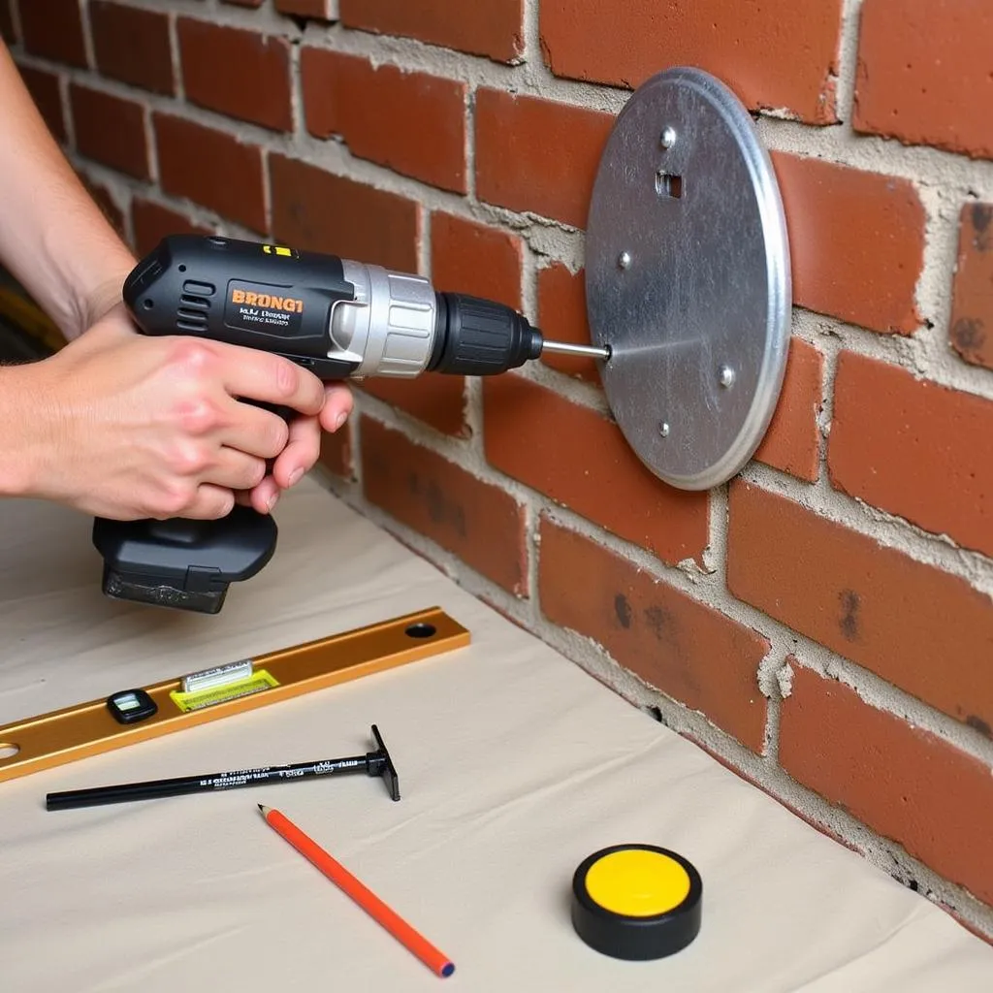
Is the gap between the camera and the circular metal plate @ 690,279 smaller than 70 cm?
nope

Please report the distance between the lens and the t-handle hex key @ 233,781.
roughly 1.088 m

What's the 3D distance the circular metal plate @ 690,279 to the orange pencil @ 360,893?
roughly 0.365 m

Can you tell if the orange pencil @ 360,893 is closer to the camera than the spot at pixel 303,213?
yep

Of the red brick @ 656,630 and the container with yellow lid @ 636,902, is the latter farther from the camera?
nope

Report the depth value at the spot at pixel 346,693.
roughly 1.184 m

